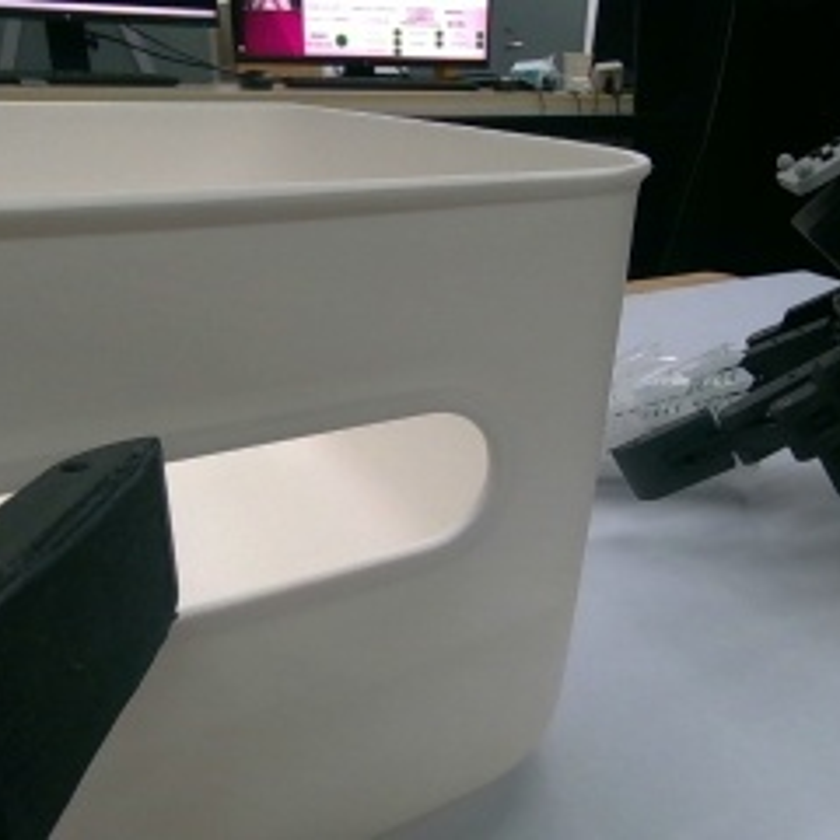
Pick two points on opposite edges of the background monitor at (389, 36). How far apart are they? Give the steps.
Real size ~ 58.8 cm
Opposite edges: (236, 36), (488, 36)
Size in pixels = 488 - 236 = 252 px
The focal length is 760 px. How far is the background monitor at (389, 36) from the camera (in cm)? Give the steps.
Distance = focal length * real size / size in pixels = 760 * 58.8 / 252 = 177.3 cm
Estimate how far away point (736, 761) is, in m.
0.198
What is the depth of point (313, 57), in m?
1.707
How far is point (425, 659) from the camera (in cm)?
15.2
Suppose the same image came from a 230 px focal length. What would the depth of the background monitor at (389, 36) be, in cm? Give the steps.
Distance = focal length * real size / size in pixels = 230 * 58.8 / 252 = 53.7 cm
